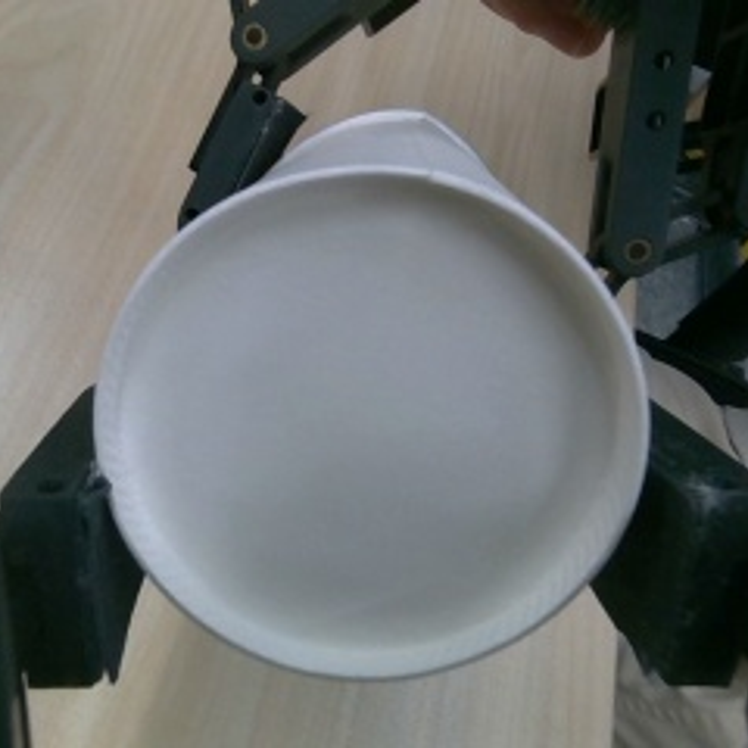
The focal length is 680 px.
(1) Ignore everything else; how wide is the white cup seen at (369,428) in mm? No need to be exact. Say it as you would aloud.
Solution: Fifty-six millimetres.
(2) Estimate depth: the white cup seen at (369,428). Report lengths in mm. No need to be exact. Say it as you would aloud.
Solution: Seventy-four millimetres.
